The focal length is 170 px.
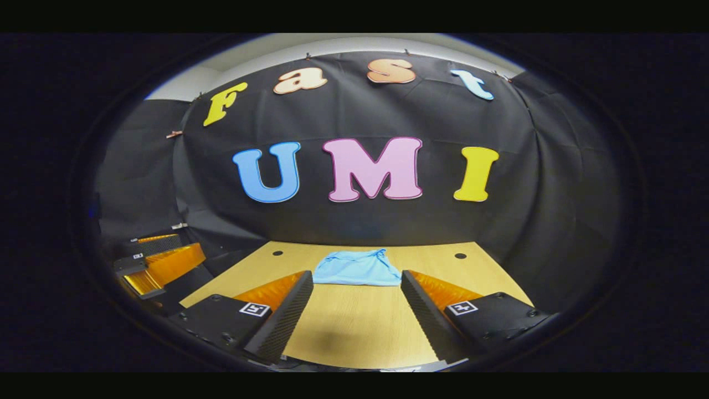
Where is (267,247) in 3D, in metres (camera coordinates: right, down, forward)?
(-0.487, 0.217, 0.819)

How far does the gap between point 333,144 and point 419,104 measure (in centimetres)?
35.8

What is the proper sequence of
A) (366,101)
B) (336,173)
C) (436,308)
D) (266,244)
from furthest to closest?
(266,244)
(336,173)
(366,101)
(436,308)

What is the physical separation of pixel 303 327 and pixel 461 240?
2.801 ft

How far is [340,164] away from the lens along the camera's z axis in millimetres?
579

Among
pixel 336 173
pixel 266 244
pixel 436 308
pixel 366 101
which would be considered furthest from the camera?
pixel 266 244

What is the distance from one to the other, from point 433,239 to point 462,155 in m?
0.479

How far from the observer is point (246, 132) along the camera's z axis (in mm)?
486

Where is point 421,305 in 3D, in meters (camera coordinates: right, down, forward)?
(0.045, 0.071, 0.089)

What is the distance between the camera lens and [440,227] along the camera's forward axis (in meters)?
0.716

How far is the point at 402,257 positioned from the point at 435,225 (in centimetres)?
22.8

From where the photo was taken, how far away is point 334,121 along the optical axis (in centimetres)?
48.6

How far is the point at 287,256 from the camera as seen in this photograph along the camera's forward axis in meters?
0.744

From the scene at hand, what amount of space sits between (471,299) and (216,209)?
3.577ft

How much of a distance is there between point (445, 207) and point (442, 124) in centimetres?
39.6

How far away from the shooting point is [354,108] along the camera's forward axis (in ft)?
1.490

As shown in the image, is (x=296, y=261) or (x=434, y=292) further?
(x=296, y=261)

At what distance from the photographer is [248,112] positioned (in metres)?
0.431

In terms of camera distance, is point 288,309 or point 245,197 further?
point 245,197

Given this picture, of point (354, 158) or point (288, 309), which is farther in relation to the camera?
point (354, 158)

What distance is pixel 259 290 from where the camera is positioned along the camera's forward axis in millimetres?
96

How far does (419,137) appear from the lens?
0.499 m

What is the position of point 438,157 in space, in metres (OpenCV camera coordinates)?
(0.311, -0.233, 0.534)
